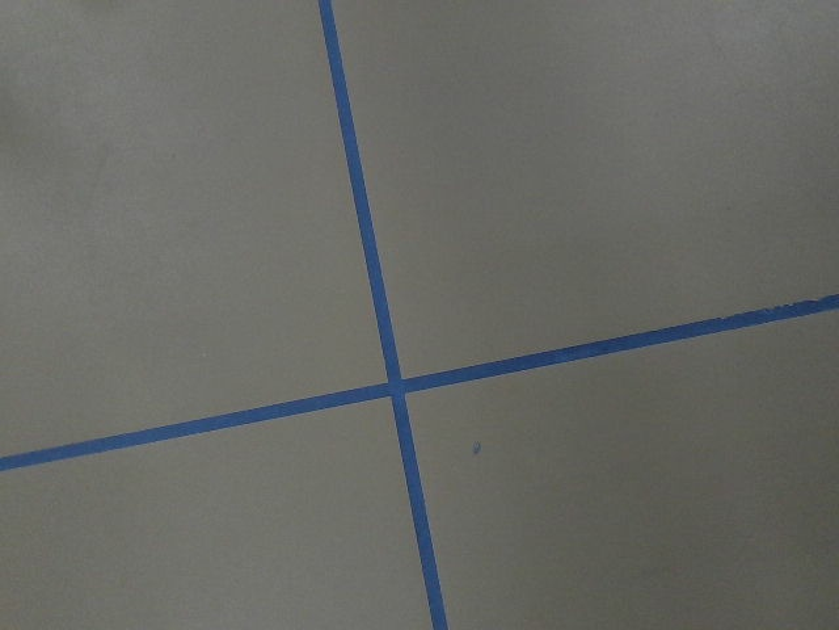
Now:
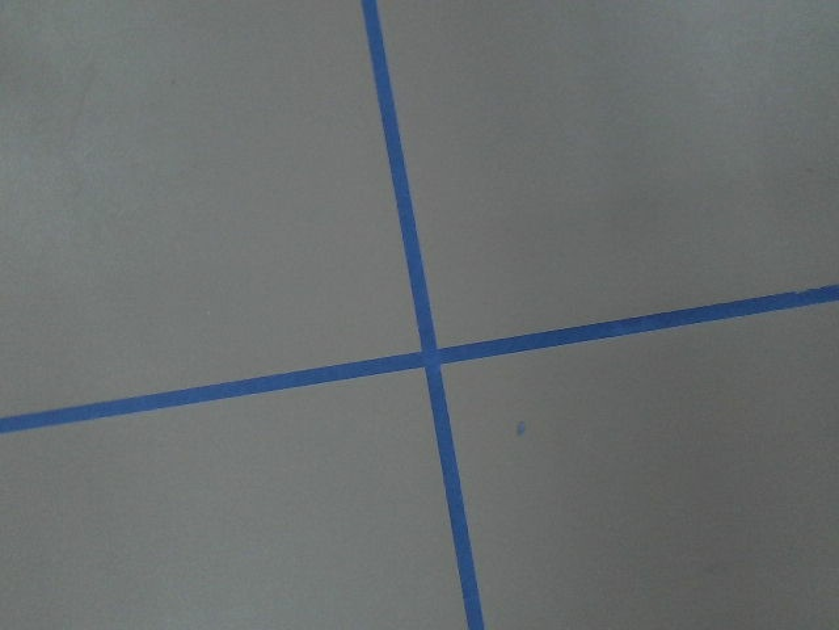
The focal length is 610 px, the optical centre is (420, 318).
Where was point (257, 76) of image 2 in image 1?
[243, 150]
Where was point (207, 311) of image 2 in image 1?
[203, 353]
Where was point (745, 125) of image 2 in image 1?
[667, 173]
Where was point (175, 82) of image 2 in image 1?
[174, 157]
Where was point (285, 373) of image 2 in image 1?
[270, 405]
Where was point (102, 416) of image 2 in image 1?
[114, 447]
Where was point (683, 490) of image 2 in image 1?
[625, 501]
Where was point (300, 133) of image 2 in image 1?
[280, 196]
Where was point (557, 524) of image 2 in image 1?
[512, 534]
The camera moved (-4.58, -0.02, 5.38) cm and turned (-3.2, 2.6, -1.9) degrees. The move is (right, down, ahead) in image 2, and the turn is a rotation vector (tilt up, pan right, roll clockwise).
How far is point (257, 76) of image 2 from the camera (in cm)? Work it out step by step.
Match in image 1: (243, 150)
Lens distortion: small
With the camera's turn undone = (243, 150) rotated by (3.2, -2.6, 1.9) degrees = (216, 104)
Parallax in x = 216 - 257 = -41 px
Pixels from centre = 216 - 420 = -204 px
Depth = (focal length · move right - pixels from centre · move ahead) / parallax = (610 · (-4.58) - (-204) · 5.38) / (-41) = (-2793.8 - (-1097.52)) / (-41) = -1696.28 / (-41) = 41.4 cm
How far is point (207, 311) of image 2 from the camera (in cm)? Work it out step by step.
Match in image 1: (203, 353)
Lens distortion: small
With the camera's turn undone = (203, 353) rotated by (3.2, -2.6, 1.9) degrees = (171, 311)
Parallax in x = 171 - 207 = -36 px
Pixels from centre = 171 - 420 = -249 px
Depth = (focal length · move right - pixels from centre · move ahead) / parallax = (610 · (-4.58) - (-249) · 5.38) / (-36) = (-2793.8 - (-1339.62)) / (-36) = -1454.18 / (-36) = 40.4 cm
